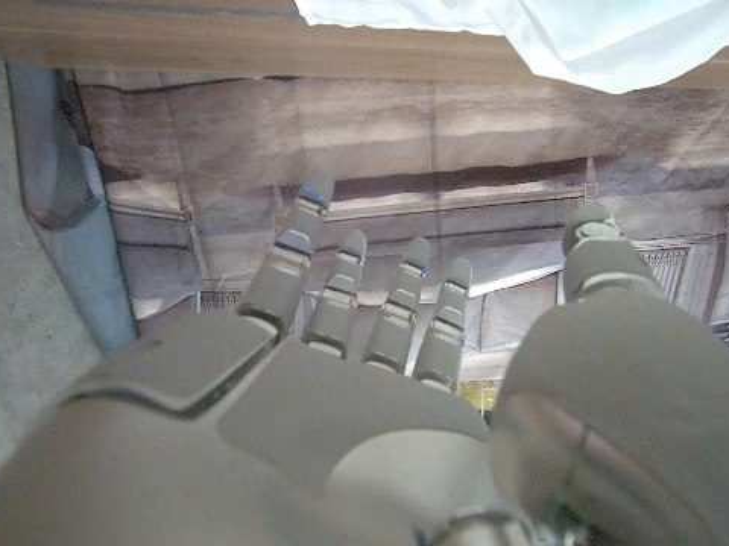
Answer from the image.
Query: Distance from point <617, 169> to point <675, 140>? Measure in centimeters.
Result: 13.6
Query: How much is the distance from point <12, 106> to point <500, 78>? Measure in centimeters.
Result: 77.1
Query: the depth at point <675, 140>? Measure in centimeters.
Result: 61.8
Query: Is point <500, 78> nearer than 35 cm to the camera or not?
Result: no
